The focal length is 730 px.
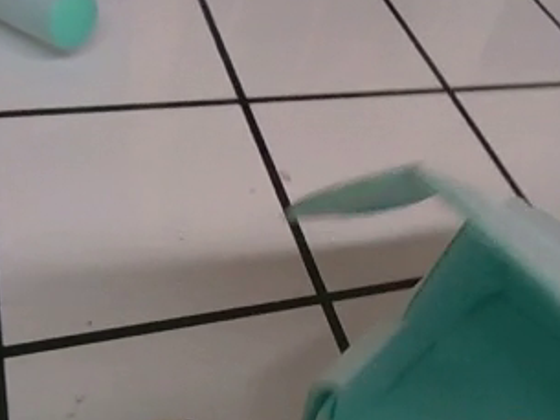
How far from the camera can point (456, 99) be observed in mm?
330

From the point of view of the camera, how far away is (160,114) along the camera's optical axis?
28.6 cm

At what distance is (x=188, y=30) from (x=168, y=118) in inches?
2.40

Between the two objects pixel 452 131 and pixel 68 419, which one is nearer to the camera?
pixel 68 419

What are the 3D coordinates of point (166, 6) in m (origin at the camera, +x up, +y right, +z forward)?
(0.094, -0.052, 0.336)

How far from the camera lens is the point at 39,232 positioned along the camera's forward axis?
0.238 meters

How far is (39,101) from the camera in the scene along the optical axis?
0.915 ft

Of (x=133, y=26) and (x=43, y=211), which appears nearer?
(x=43, y=211)

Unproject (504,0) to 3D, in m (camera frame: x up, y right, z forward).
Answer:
(0.119, 0.128, 0.403)

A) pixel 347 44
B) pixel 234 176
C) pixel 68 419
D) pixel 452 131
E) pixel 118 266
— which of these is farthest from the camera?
pixel 347 44

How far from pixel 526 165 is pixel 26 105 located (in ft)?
0.667

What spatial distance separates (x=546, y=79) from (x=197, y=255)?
21.3 centimetres

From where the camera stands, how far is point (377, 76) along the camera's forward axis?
33.0 centimetres

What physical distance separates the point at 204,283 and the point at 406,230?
0.079 m

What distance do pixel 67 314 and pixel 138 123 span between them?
88mm

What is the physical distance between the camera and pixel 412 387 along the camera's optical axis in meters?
0.219

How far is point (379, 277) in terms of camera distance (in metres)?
0.251

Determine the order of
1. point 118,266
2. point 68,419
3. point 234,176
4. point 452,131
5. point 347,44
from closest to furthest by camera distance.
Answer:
point 68,419 < point 118,266 < point 234,176 < point 452,131 < point 347,44

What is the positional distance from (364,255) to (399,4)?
178 millimetres

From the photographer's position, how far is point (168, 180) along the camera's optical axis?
263mm

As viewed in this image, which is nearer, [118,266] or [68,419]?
[68,419]

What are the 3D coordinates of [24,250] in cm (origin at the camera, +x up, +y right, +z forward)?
(-1.2, -7.9, 23.2)

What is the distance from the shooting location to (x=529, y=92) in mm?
345
